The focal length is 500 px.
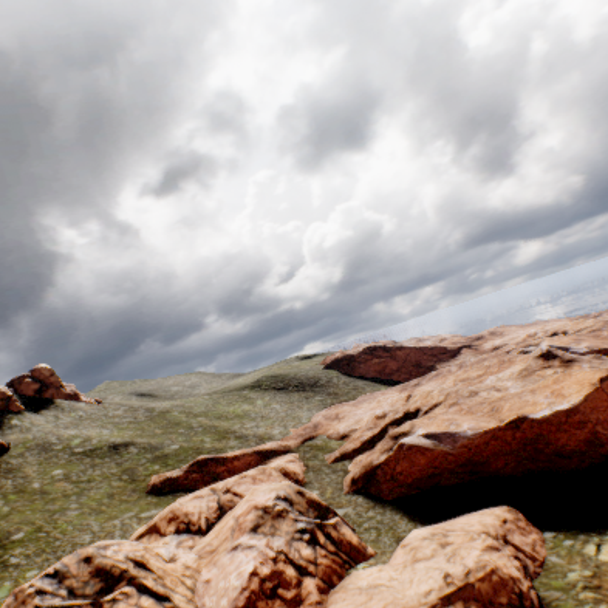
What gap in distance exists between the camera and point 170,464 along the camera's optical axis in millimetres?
58905

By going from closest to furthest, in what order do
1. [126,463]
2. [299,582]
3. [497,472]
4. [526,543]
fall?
[299,582]
[526,543]
[497,472]
[126,463]

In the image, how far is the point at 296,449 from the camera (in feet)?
200

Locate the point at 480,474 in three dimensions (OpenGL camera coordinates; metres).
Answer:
(17.05, -17.11, -49.18)

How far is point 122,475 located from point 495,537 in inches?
1611

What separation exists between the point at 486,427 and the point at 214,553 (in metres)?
28.0

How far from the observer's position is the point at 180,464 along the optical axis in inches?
2317

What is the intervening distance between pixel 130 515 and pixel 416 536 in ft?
91.5

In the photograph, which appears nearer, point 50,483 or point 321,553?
point 321,553

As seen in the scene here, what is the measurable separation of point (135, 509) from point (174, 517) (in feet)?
30.8

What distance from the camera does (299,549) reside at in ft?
110

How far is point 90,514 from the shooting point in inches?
1844

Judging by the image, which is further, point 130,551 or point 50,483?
point 50,483

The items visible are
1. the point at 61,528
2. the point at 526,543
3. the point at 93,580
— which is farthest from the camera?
the point at 61,528

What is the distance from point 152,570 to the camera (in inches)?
1239

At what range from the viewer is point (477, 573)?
99.9 ft

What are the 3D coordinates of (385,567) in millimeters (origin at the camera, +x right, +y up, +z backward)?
(5621, -18716, -34177)

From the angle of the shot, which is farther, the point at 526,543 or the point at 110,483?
the point at 110,483

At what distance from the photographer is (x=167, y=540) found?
3971cm

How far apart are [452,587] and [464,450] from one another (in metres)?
18.6

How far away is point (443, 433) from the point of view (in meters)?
48.3

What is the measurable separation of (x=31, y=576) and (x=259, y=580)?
20.7 meters

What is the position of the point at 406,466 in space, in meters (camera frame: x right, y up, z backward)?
(9.52, -15.87, -47.22)
